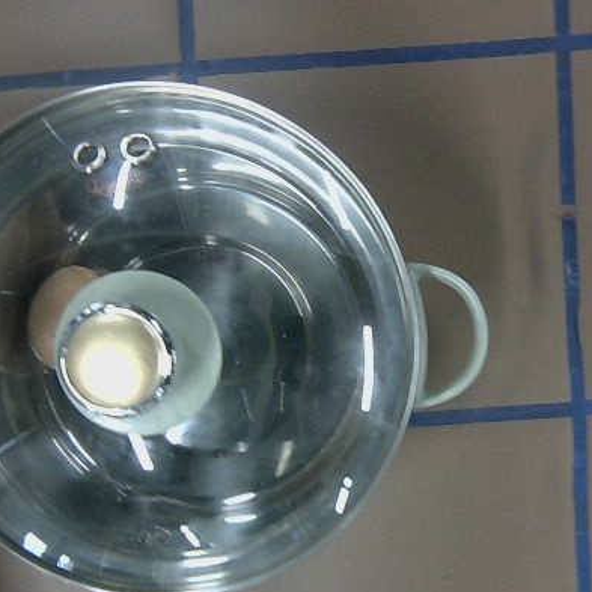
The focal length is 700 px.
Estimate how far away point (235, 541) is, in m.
0.35
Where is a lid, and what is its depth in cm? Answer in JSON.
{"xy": [187, 184], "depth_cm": 38.6}
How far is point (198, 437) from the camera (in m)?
0.42
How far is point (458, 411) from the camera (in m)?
0.46
